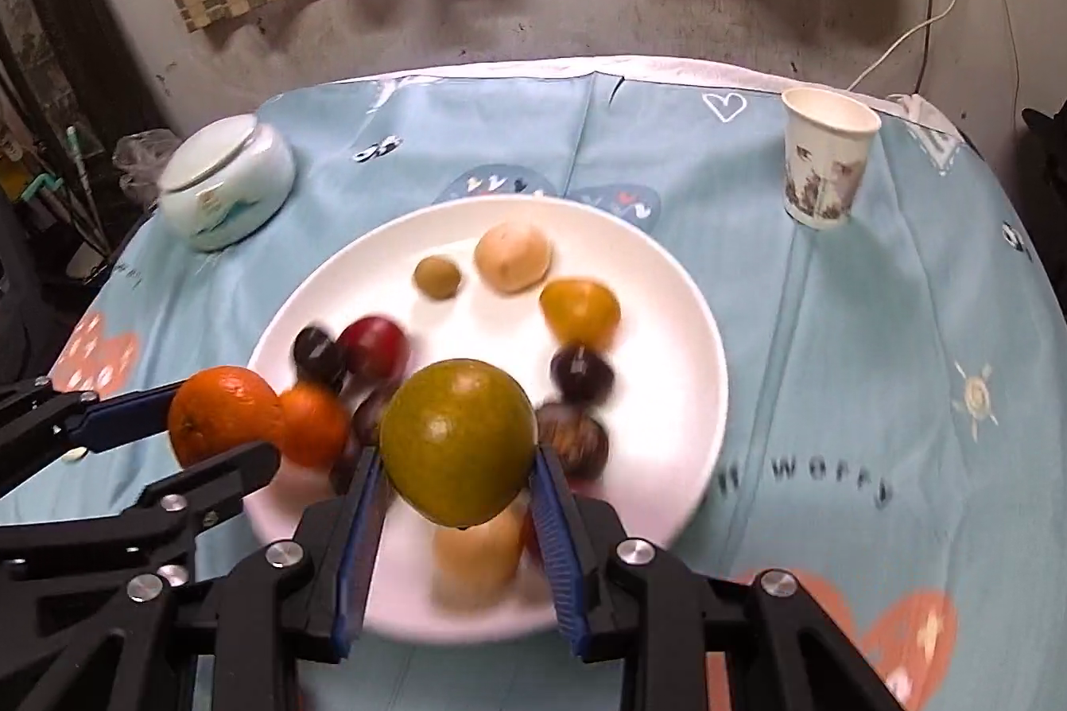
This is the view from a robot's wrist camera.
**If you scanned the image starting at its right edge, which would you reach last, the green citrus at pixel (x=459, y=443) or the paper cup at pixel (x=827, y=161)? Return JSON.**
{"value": "the green citrus"}

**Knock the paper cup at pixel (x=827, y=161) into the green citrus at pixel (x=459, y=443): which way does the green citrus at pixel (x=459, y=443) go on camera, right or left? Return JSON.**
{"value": "left"}

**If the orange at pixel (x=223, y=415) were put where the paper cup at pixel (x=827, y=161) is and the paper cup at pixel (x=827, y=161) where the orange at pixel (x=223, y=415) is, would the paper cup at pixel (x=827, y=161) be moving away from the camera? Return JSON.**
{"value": "no"}

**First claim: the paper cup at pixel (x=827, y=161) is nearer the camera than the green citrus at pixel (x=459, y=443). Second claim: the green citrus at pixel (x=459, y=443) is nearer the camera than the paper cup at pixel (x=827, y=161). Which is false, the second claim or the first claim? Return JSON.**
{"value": "the first claim"}

